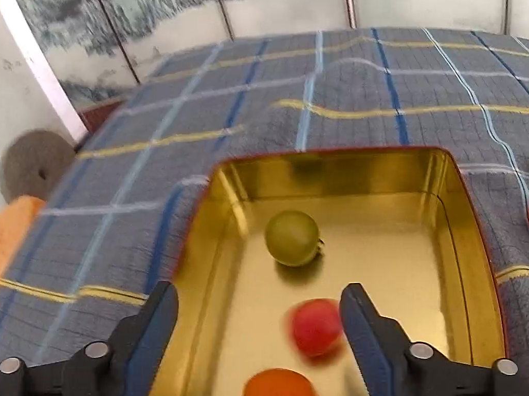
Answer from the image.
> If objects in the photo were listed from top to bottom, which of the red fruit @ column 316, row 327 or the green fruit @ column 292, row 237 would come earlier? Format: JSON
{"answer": "the green fruit"}
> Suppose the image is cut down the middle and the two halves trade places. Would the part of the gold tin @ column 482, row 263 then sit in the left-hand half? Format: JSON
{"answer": "yes"}
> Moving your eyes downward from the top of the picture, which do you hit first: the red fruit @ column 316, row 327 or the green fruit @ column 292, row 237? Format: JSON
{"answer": "the green fruit"}
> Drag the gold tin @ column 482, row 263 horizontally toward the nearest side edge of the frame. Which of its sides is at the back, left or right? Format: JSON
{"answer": "left"}
